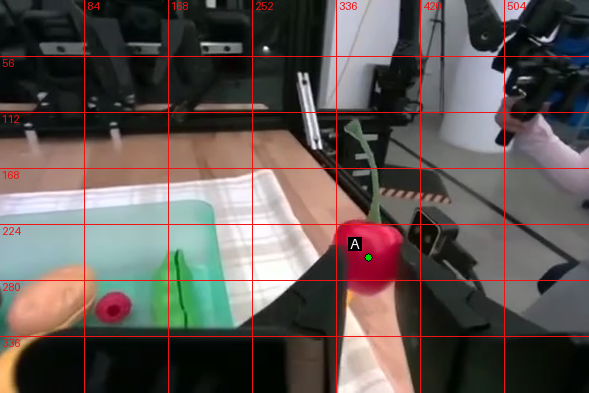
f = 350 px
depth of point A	0.108 metres
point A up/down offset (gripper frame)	up by 0.002 metres
